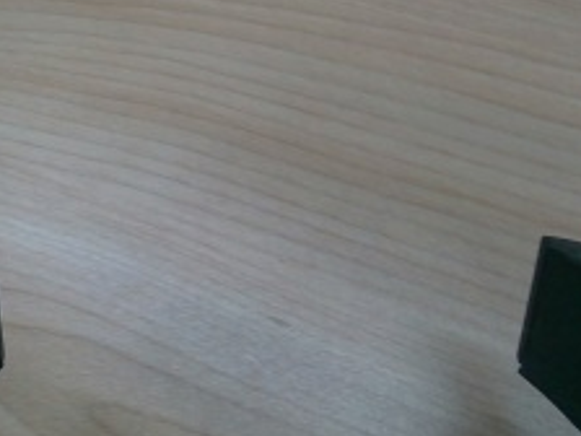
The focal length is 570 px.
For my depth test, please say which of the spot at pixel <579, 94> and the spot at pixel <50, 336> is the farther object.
The spot at pixel <579, 94>.

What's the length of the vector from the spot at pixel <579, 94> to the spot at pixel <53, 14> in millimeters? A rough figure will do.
Around 154 mm.

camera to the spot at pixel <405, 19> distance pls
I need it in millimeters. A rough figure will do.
Around 168 mm.

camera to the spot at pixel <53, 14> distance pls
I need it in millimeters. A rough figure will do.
Around 172 mm.

